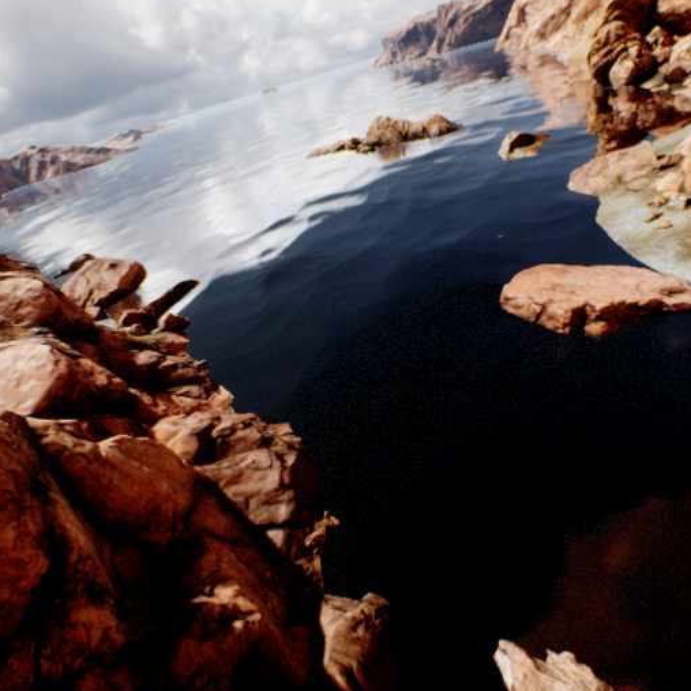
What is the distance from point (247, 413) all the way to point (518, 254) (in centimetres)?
1228

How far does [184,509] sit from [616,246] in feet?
55.0

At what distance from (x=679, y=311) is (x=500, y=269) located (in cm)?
618

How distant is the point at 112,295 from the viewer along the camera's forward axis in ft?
79.6

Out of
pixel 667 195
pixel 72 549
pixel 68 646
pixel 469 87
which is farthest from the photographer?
pixel 469 87

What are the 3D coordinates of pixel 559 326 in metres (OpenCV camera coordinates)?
(6.33, -0.59, 12.88)

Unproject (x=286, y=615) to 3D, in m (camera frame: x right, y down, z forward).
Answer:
(-1.02, 4.65, 7.65)

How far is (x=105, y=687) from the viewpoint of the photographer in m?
4.37

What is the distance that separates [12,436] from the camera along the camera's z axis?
5.46m

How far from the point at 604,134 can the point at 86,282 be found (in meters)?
33.1

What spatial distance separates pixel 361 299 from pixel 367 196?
14736 mm

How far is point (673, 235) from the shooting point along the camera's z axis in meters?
14.9

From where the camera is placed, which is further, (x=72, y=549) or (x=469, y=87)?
(x=469, y=87)

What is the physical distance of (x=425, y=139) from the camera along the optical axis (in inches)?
1609

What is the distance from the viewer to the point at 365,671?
6600 mm

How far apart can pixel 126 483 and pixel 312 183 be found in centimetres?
3505

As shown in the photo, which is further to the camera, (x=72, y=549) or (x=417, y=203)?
(x=417, y=203)

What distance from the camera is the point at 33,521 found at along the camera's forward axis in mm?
4683

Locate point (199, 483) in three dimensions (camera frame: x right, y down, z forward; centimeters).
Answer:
(-302, 284, 911)

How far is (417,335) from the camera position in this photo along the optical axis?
1469cm

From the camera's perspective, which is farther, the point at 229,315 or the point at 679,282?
the point at 229,315

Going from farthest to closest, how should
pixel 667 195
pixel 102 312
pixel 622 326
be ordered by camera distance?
pixel 102 312 > pixel 667 195 > pixel 622 326

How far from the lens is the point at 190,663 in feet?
16.5
